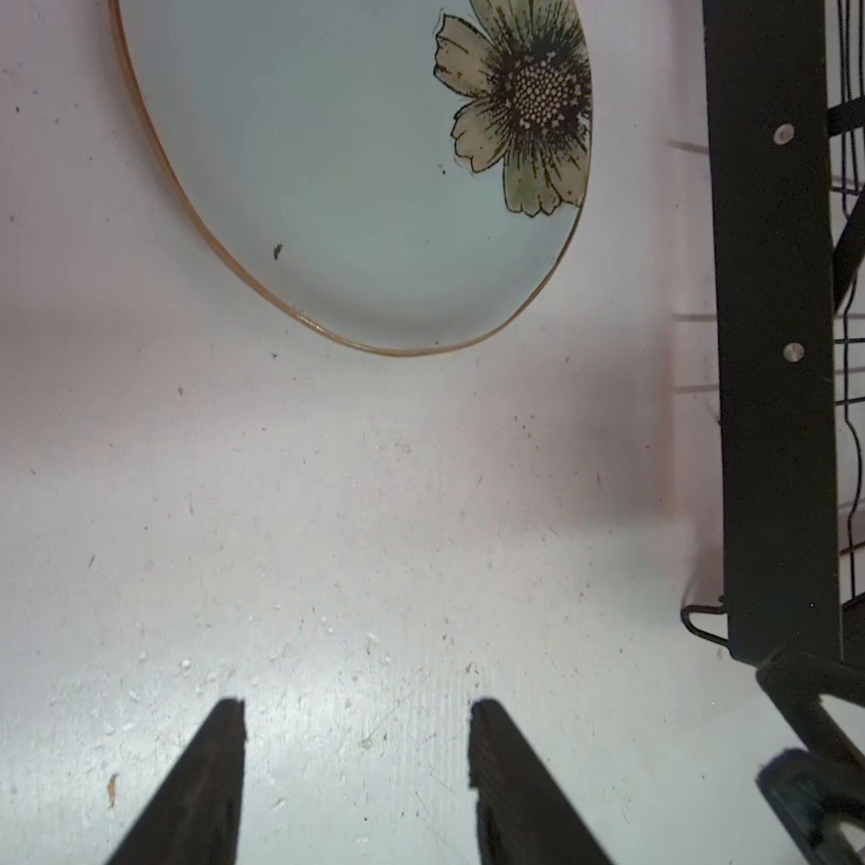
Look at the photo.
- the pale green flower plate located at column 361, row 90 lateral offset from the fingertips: right by 0.2cm
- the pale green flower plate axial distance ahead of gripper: 18.5cm
